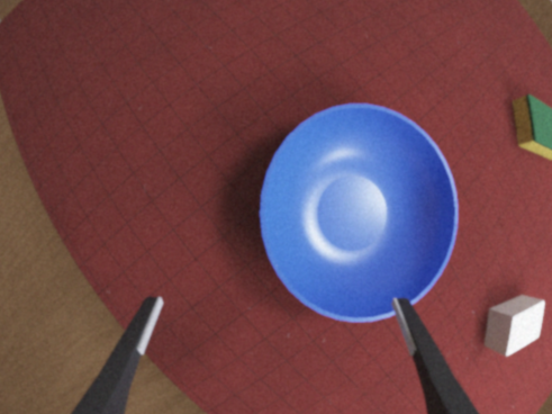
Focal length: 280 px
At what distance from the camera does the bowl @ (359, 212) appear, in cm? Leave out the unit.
23.1
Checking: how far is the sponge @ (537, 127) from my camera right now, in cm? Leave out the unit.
23.2
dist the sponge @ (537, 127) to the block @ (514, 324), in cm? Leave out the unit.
23.7
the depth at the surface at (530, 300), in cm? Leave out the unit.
23.0
